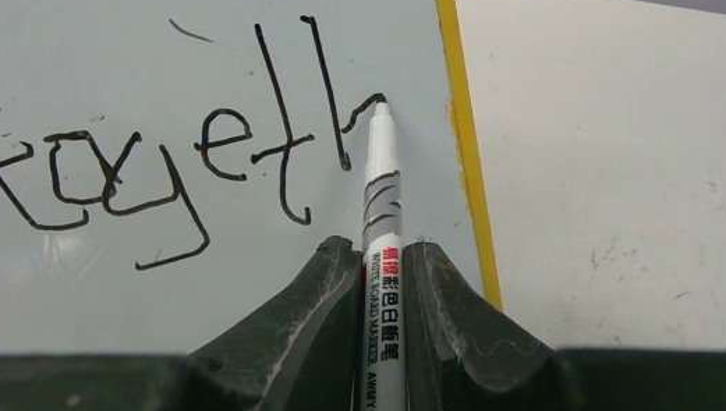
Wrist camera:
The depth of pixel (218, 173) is 191 millimeters.
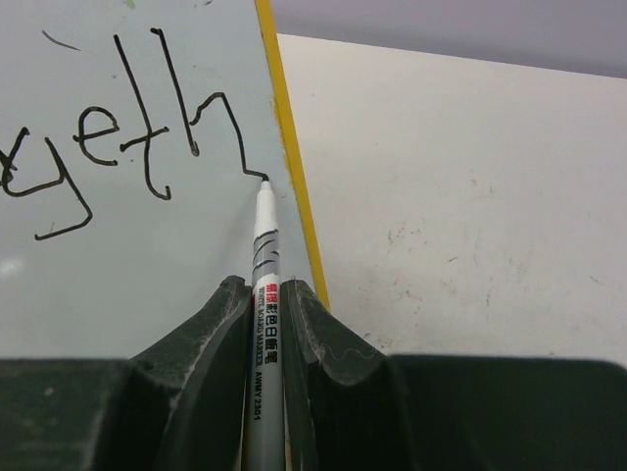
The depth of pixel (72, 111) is 152 millimeters.
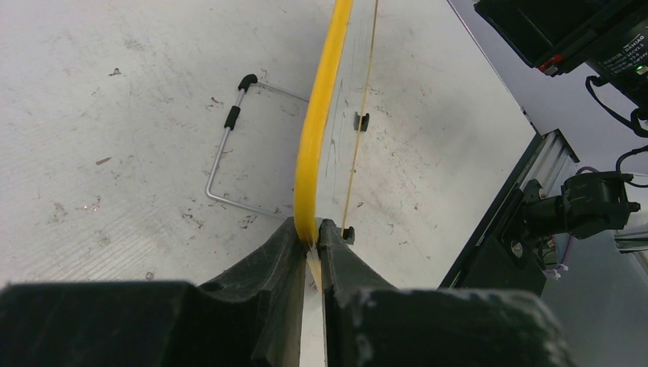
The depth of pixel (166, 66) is 345 millimeters.
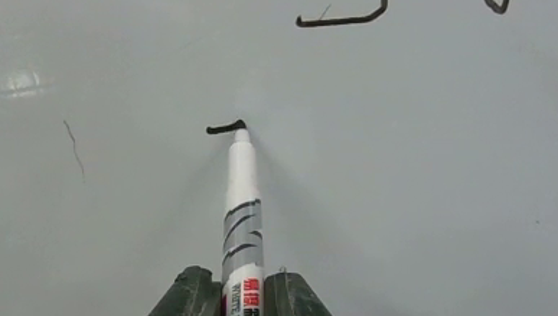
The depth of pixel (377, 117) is 192 millimeters.
